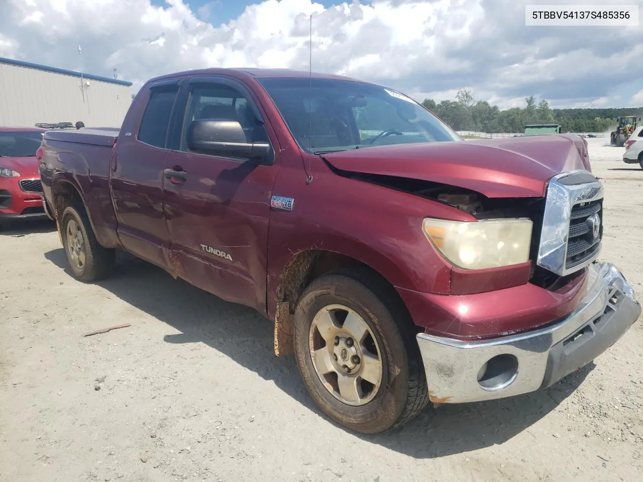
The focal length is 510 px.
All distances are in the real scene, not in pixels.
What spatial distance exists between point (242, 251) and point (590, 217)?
1.93m

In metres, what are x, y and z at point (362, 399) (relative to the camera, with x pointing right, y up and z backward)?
(0.21, -0.82, -2.61)

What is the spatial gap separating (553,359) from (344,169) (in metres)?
1.30

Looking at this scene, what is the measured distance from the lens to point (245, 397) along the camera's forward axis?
3066mm

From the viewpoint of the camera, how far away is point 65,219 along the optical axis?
5.43 meters

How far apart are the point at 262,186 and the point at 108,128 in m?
4.29

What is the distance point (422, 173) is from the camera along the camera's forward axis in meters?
2.25

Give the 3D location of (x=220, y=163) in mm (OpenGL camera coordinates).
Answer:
(-647, 498, -3246)

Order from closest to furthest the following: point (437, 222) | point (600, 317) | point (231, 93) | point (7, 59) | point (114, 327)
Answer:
point (437, 222) → point (600, 317) → point (231, 93) → point (114, 327) → point (7, 59)

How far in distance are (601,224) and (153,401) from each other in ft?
9.09

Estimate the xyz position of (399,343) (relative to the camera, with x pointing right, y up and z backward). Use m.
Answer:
(0.35, -0.47, -2.30)

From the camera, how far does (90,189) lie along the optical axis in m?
4.73

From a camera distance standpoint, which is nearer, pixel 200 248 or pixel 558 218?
pixel 558 218

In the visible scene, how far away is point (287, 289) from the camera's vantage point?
296 centimetres

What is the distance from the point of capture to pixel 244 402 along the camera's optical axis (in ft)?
9.90

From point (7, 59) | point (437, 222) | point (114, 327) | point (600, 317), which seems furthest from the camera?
point (7, 59)

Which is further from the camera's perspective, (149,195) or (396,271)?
(149,195)

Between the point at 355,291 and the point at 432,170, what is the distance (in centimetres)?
67

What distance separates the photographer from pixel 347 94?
140 inches

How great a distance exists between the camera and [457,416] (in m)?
2.86

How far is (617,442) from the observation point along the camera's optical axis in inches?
101

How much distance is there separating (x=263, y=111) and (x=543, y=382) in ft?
6.95
